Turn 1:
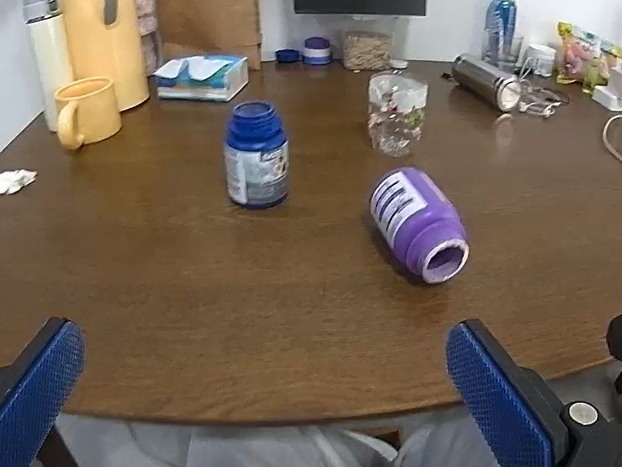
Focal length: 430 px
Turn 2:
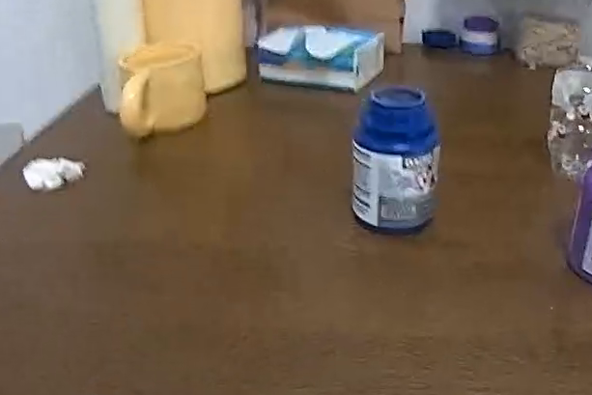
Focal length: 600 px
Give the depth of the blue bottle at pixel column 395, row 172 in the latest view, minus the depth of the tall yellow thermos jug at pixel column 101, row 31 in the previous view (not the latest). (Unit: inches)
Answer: -7.5 inches
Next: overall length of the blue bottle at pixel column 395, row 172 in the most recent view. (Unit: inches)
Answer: roughly 4.2 inches
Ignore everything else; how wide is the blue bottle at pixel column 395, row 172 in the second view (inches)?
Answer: roughly 2.4 inches
